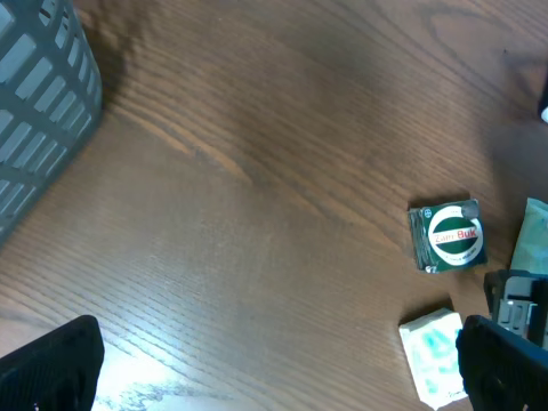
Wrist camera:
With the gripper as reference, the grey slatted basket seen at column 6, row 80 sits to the left.
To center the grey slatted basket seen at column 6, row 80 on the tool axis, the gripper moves 13 centimeters to the left and 5 centimeters up.
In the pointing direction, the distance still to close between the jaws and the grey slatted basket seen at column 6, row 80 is 11 centimeters.
